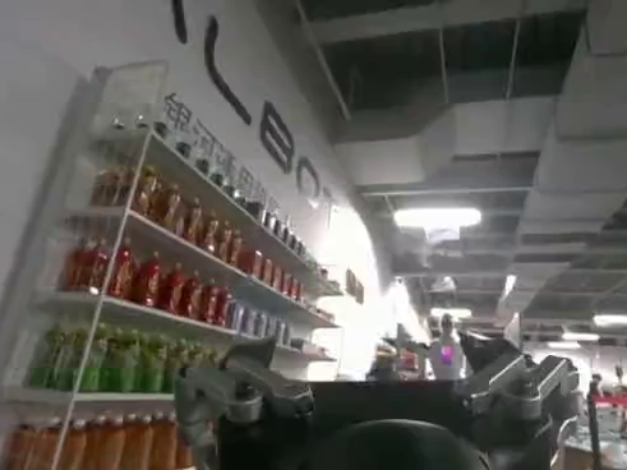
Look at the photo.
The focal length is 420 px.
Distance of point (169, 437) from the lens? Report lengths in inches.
Point (169, 437) sits about 72.8 in away.
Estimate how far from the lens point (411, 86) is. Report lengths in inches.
Maybe 192.3 in.
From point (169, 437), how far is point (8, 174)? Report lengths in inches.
Somewhere around 47.5 in.
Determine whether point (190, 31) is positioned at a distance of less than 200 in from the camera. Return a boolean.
true
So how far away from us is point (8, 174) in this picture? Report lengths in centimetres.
Roughly 161.4 cm from the viewpoint.
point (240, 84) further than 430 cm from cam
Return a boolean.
false
